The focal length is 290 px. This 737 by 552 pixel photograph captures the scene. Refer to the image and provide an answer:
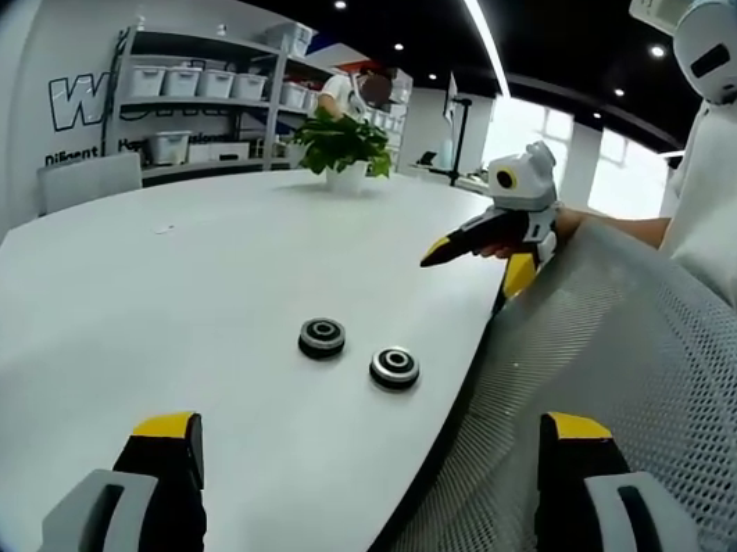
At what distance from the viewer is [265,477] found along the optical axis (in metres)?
0.148

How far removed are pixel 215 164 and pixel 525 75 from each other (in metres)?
4.768

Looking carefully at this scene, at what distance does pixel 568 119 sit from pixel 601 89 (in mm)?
1034

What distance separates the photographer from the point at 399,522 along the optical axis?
5.30 inches

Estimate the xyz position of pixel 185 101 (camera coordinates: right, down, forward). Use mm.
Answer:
(-1340, -1262, 1550)

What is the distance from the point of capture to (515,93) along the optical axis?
4188mm

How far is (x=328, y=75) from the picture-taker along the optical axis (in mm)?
2775

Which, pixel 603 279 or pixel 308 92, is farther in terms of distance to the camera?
pixel 308 92

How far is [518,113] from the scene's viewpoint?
431.1 centimetres

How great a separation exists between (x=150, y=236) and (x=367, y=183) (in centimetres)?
104.4

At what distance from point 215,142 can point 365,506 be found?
9.116ft

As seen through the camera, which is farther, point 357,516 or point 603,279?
point 603,279

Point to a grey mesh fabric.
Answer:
(612, 391)

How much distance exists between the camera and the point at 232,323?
288mm

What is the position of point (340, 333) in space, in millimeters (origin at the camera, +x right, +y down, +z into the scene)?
(-27, 54, 274)

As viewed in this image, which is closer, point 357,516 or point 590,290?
point 357,516

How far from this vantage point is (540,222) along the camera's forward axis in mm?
282

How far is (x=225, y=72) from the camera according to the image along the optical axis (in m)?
1.709
